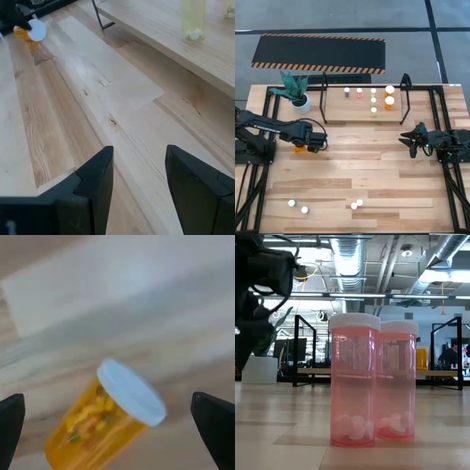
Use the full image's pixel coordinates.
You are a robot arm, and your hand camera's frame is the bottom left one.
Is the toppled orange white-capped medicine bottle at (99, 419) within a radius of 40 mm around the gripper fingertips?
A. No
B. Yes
B
